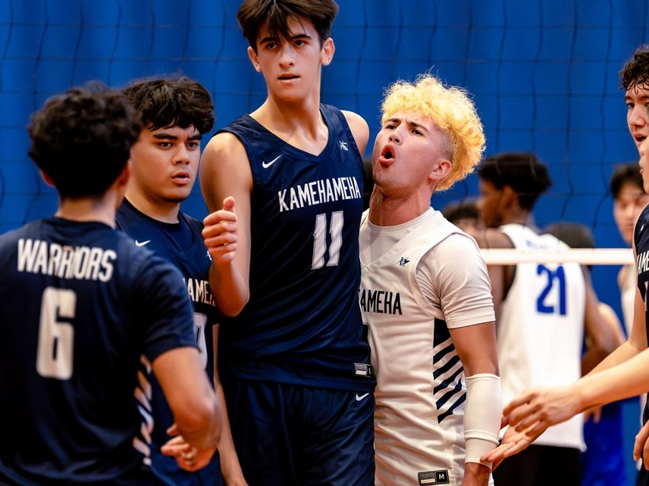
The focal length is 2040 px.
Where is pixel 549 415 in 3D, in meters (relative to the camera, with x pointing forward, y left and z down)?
(4.61, -0.51, 0.39)

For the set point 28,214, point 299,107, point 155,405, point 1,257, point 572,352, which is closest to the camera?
point 1,257

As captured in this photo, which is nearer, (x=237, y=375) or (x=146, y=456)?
(x=146, y=456)

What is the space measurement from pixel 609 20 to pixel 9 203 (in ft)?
13.4

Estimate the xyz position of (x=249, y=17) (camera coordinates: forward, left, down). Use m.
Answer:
(6.00, 0.22, -0.66)

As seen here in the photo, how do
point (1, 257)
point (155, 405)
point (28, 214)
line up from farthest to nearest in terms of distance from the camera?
point (28, 214) > point (155, 405) > point (1, 257)

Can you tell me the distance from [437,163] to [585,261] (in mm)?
3295

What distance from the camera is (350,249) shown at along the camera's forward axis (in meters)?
6.07

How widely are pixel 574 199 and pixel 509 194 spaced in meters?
2.61

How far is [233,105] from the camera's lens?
42.0 feet

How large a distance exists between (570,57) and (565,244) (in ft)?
8.71

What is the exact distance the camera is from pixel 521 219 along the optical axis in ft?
35.2

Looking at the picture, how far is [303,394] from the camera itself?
5820mm

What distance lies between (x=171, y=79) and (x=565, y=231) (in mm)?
5839

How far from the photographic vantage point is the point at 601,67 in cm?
1338

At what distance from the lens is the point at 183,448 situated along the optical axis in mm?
4312

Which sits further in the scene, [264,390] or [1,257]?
[264,390]

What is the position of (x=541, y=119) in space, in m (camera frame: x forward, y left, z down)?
(13.26, -1.41, -0.80)

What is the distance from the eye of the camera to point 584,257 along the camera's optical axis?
9.63 m

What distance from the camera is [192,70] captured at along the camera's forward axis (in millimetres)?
12866

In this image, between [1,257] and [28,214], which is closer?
[1,257]

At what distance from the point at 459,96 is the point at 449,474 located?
1.35 meters

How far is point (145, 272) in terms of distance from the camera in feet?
13.6
